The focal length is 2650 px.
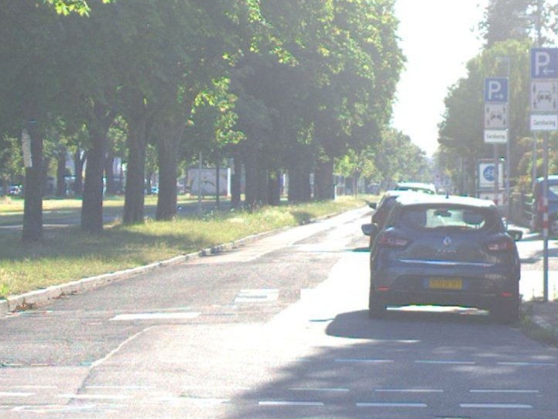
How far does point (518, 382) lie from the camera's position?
20755mm

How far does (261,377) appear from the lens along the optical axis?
20890 millimetres

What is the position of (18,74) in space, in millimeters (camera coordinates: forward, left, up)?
(55419, 5454, 2796)

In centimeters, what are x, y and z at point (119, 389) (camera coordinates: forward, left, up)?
(1950, 117, -131)

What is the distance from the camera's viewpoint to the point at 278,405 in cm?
1819

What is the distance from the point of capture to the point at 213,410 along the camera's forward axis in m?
17.7

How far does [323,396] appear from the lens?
19385 millimetres

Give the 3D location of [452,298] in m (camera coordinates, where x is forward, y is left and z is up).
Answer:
(29.99, -1.96, -0.99)

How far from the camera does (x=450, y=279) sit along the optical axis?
1174 inches

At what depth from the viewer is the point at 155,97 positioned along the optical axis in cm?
6543

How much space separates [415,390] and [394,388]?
0.24 meters

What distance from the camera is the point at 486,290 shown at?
30047mm

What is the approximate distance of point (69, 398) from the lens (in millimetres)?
18618

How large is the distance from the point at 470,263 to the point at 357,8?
44.7 m

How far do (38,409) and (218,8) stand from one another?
42327mm

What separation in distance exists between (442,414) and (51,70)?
125 ft
